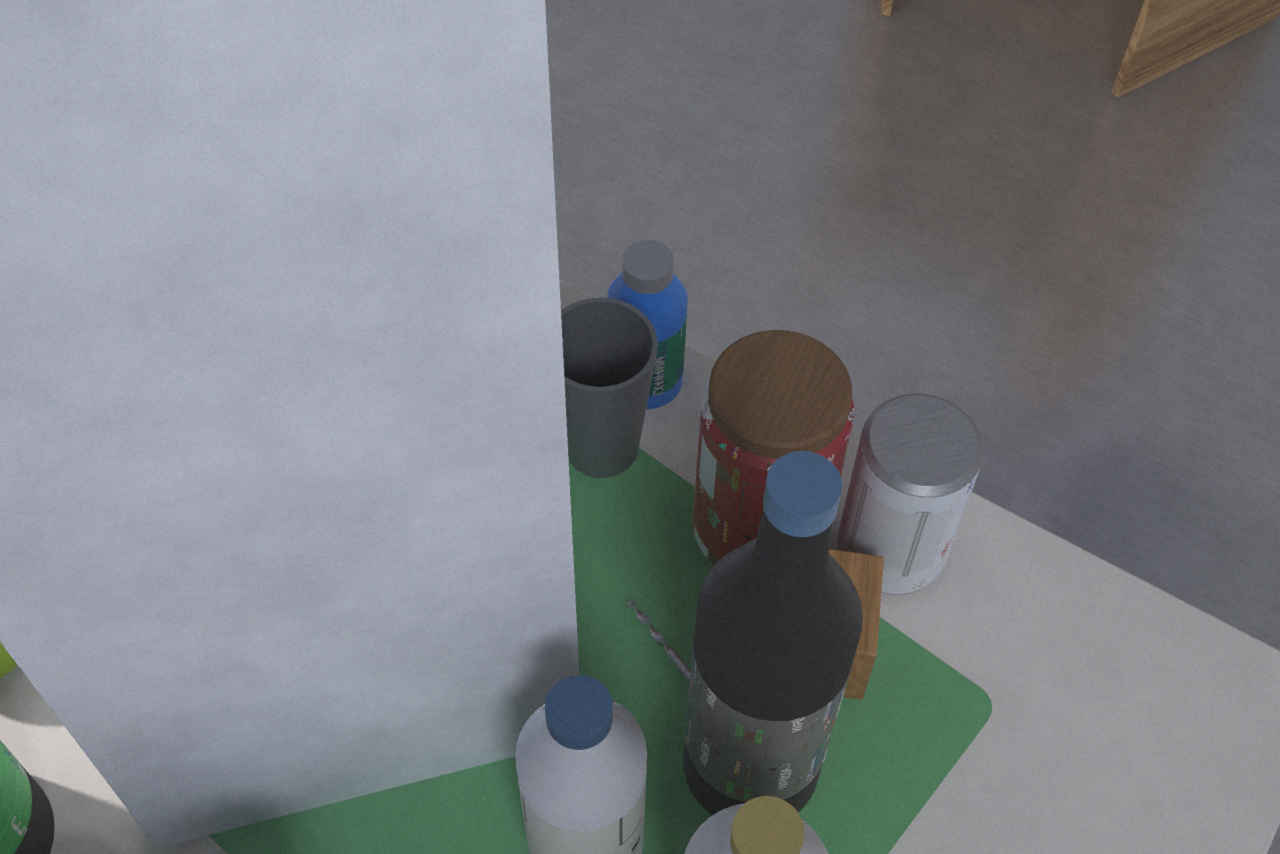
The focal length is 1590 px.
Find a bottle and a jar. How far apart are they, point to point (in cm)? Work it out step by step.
Bottle: pixel (772, 648), depth: about 69.3 cm
Jar: pixel (762, 424), depth: about 82.3 cm
Offset in the image plane: about 9.8 cm
Depth offset = 82.3 - 69.3 = 13.0 cm
Total distance = sqrt(offset in the image plane^2 + depth offset^2) = sqrt(9.8^2 + 13.0^2) = 16.3 cm
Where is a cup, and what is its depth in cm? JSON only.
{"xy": [605, 360], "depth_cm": 95.9}
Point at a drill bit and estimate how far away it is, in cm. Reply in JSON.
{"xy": [661, 641], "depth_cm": 91.7}
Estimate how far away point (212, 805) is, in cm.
82.6
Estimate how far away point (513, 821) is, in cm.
86.3
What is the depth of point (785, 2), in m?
2.57
